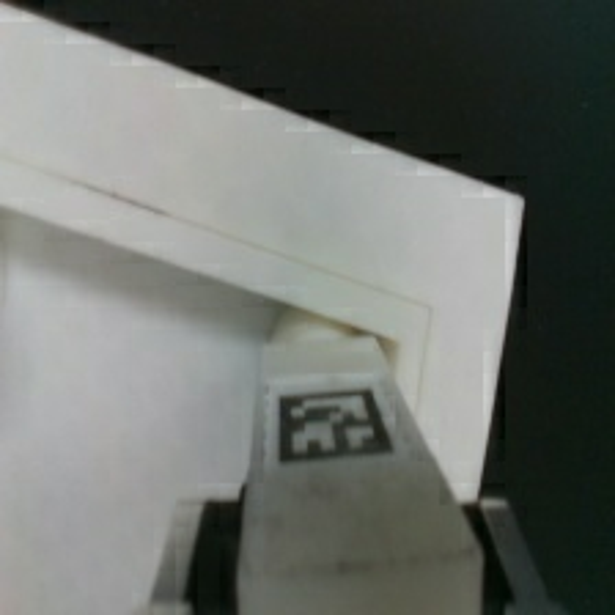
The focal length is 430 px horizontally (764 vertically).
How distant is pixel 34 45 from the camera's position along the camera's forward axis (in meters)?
0.107

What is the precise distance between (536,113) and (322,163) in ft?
0.254

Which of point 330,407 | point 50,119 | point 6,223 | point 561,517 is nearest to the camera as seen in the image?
point 330,407

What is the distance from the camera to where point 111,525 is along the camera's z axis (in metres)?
0.151

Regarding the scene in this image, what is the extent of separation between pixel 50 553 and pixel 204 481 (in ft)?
0.183

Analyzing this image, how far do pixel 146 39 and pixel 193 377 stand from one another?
0.201ft

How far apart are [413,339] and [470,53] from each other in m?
0.058

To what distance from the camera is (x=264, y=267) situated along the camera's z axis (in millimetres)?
114

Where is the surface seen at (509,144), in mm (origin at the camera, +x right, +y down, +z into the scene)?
(64, -29, 142)

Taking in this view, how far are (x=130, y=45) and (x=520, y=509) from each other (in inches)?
6.23

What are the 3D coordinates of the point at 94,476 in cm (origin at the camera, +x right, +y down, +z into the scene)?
(-7.4, 3.3, 14.8)

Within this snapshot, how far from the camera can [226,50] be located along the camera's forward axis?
5.29 inches

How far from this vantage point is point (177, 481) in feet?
0.490

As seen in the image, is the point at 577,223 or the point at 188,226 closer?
the point at 188,226

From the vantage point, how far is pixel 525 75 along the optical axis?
0.139 meters

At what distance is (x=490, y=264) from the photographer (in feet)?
0.384

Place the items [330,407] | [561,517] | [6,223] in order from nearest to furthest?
[330,407] < [6,223] < [561,517]

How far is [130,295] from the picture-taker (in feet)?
0.462

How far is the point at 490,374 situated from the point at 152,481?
0.110 meters

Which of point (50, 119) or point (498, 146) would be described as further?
point (498, 146)

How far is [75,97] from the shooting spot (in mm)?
108

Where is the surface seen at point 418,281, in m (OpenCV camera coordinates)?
(0.029, -0.003, 0.116)

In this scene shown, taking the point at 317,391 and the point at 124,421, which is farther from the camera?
the point at 124,421
